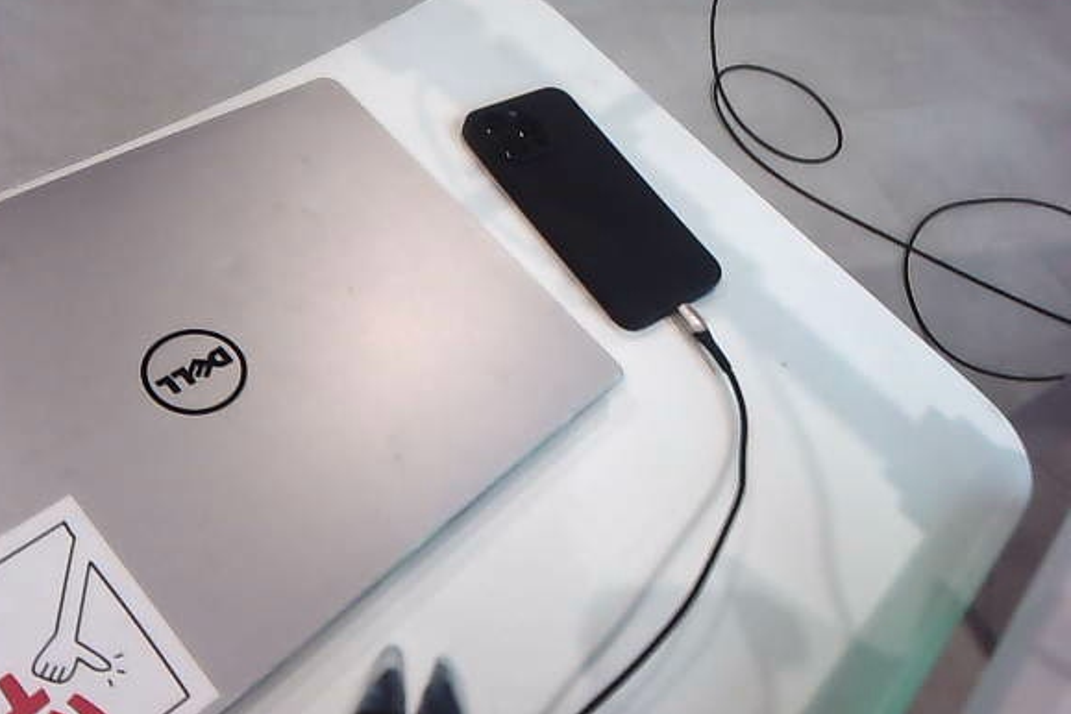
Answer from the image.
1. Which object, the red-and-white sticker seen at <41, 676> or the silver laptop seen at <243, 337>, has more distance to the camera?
The silver laptop.
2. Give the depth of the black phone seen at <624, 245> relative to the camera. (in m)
0.464 m.
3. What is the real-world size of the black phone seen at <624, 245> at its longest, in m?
0.162 m.
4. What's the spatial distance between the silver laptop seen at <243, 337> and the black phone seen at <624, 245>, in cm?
21.5 cm.
